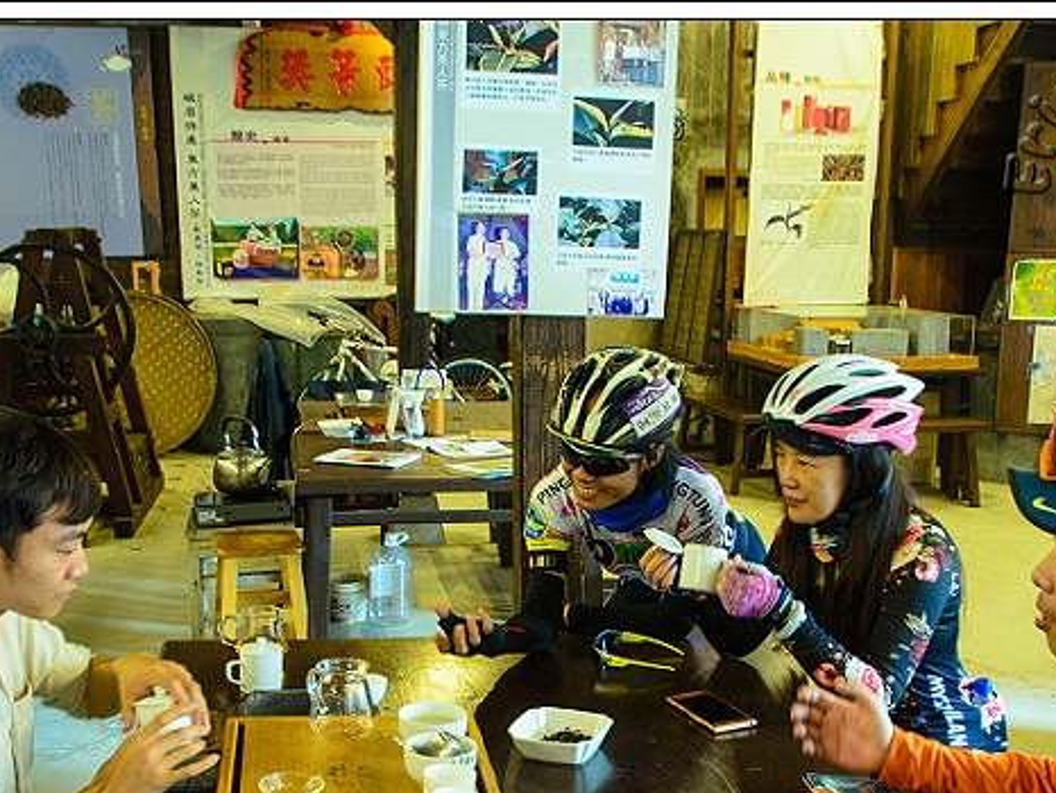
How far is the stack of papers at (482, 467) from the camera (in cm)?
446.9
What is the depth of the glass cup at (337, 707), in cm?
186.7
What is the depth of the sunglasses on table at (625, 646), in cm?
235.0
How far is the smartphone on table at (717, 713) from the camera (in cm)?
203.1
